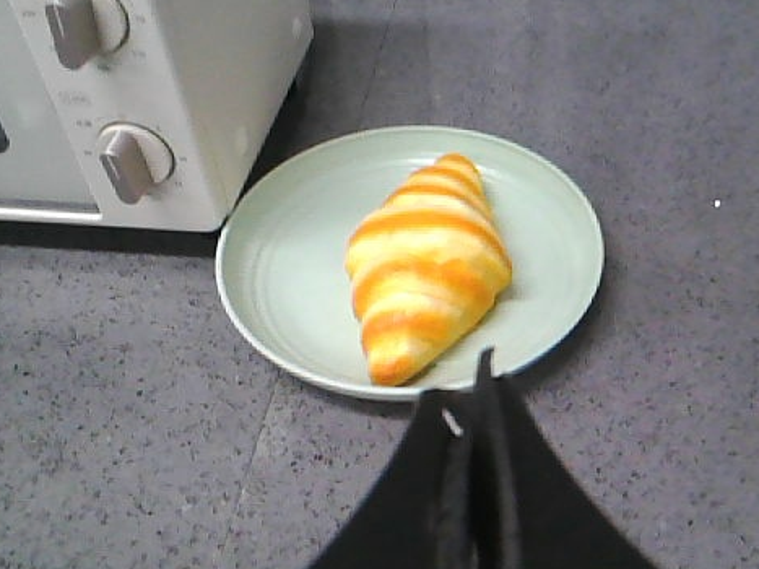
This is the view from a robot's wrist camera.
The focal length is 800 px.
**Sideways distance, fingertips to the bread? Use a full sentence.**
I need to move sideways to line up with the bread, and the move is 0.7 inches left.

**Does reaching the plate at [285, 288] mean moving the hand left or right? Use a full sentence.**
The lateral correction needed for the plate is to the left.

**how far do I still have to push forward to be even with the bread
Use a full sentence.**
Counting only the direction the gripper points, the bread is ahead of the jaw tips by 9.7 inches.

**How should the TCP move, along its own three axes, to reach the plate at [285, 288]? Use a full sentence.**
Using the gripper's own axes, the move from the fingertips to the plate at [285, 288] is 3.7 inches left, 4.1 inches down and 11.0 inches forward.

